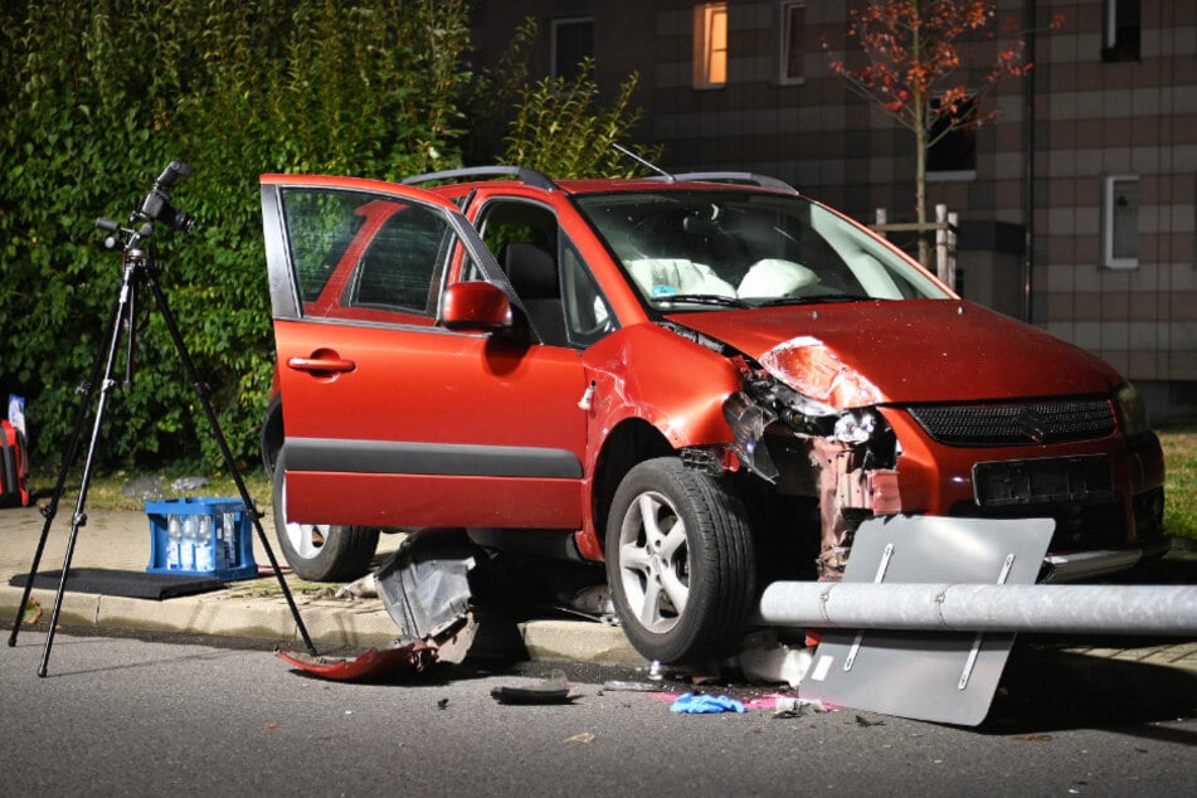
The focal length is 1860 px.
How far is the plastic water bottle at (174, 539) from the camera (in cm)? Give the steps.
Opposite edges: (174, 514), (173, 570)
True size ~ 28.2 cm
Size in the image = sqrt((174 - 173)**2 + (570 - 514)**2) = 56 px
Distance from the camera = focal length * true size / size in the image = 1860 * 28.2 / 56 = 936.6 cm
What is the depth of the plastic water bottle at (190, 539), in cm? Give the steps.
Opposite edges: (190, 515), (186, 571)
True size ~ 27.7 cm
Size in the image = sqrt((190 - 186)**2 + (571 - 515)**2) = 56 px
Distance from the camera = focal length * true size / size in the image = 1860 * 27.7 / 56 = 920.0 cm
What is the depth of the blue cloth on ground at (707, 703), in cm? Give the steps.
Opposite edges: (669, 706), (745, 706)
True size ~ 26.1 cm
Size in the image = 745 - 669 = 76 px
Distance from the camera = focal length * true size / size in the image = 1860 * 26.1 / 76 = 638.8 cm
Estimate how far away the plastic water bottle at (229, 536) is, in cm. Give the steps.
Opposite edges: (228, 512), (230, 566)
True size ~ 26.9 cm
Size in the image = sqrt((230 - 228)**2 + (566 - 512)**2) = 54 px
Distance from the camera = focal length * true size / size in the image = 1860 * 26.9 / 54 = 926.6 cm
